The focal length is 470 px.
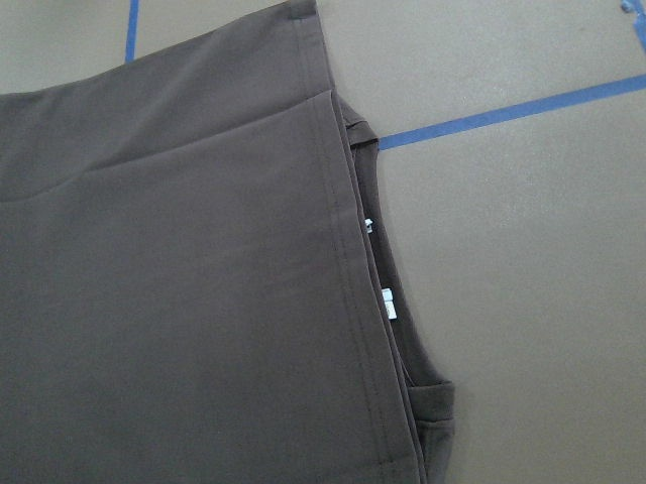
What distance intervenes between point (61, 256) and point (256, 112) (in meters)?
0.19

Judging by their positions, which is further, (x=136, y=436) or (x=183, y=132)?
(x=183, y=132)

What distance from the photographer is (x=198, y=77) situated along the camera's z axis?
403mm

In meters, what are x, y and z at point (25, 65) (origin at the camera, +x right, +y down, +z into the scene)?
(-0.310, -0.182, 0.482)

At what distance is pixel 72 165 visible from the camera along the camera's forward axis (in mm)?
406

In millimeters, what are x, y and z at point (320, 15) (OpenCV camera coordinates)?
(-3, -188, 389)

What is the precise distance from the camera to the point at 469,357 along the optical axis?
0.862ft

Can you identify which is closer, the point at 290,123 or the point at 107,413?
the point at 107,413

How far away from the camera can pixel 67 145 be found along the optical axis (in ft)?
1.37

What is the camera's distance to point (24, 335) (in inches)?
13.95

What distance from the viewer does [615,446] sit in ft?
0.75

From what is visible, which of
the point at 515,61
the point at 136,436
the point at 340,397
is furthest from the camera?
the point at 515,61

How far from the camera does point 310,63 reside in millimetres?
373

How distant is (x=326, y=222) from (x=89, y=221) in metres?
0.20

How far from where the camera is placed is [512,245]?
0.28 metres

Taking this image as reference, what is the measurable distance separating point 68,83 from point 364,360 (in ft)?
1.29

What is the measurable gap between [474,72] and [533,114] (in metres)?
0.05

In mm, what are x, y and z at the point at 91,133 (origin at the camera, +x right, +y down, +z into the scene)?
(-207, -95, 414)

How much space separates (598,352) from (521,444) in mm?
63

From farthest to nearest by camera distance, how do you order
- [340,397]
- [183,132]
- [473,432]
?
[183,132] > [340,397] > [473,432]

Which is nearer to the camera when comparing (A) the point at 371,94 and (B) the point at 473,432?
(B) the point at 473,432

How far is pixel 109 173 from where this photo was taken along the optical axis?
0.39 m

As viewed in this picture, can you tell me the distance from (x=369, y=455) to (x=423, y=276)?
0.350ft
